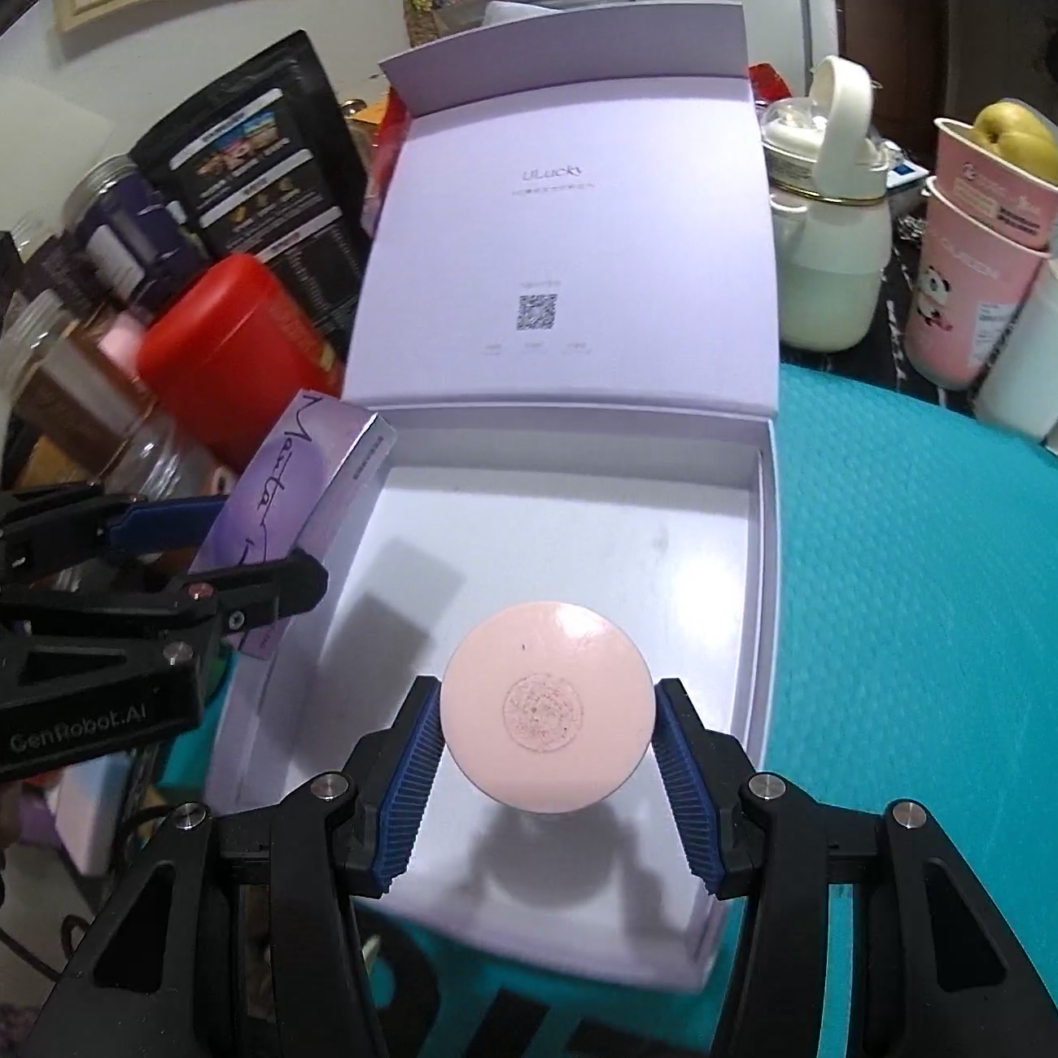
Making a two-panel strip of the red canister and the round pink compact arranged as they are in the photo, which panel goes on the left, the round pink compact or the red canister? the red canister
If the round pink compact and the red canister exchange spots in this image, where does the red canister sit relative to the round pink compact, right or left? right
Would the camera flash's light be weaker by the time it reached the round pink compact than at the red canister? no
